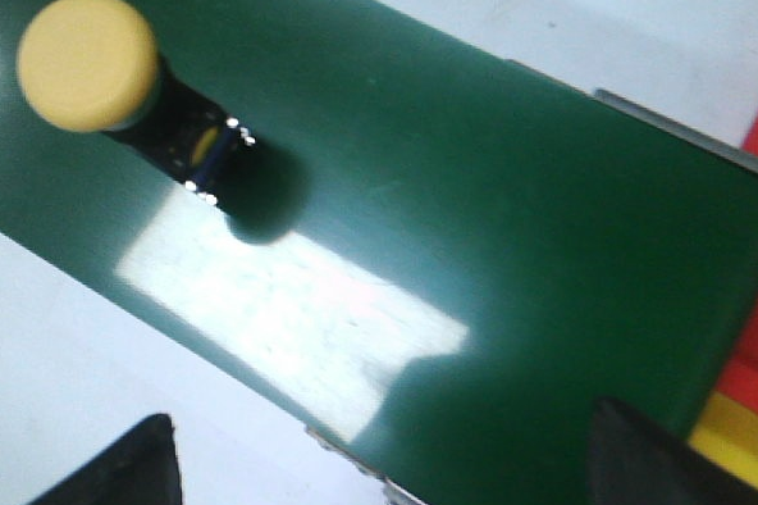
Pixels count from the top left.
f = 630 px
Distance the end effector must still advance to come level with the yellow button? Approx. 57 millimetres.
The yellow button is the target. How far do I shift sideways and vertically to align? Left 70 millimetres; up 69 millimetres.
